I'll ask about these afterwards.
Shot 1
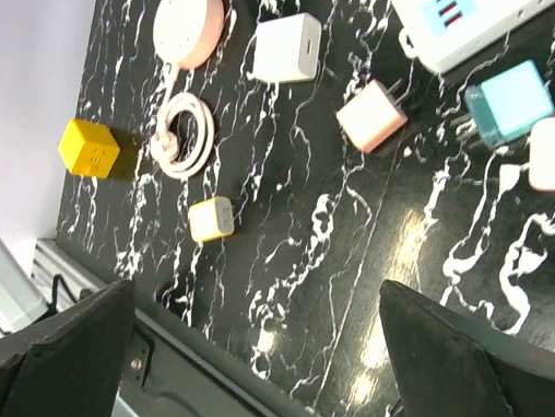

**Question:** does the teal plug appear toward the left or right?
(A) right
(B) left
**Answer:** (A)

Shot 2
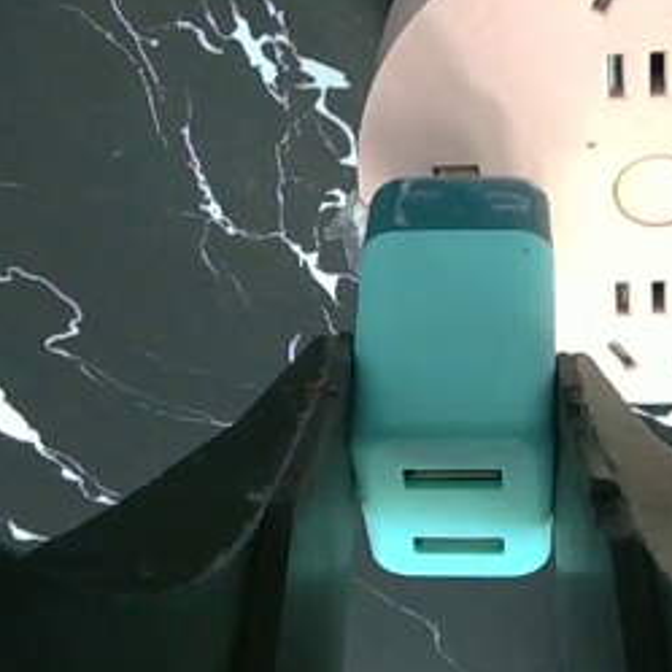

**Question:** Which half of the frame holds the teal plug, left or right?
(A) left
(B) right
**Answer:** (B)

